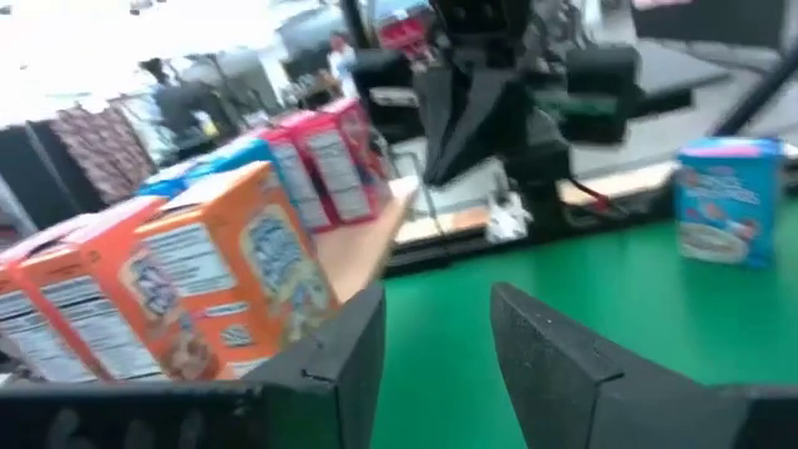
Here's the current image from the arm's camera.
Operator: Suppose the right side of the image were blacked out. Would the orange box at pixel (228, 242) be hidden? Format: JSON
Robot: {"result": "no"}
Operator: Suppose a camera move to centre the blue cereal box at pixel (730, 172) is too small. Which side of centre will the blue cereal box at pixel (730, 172) still be on, right or left? Format: JSON
Robot: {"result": "right"}
Operator: For someone facing the lens head-on, which arm, left or right, could reach the orange box at pixel (228, 242) without crossing their body? Format: JSON
Robot: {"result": "right"}
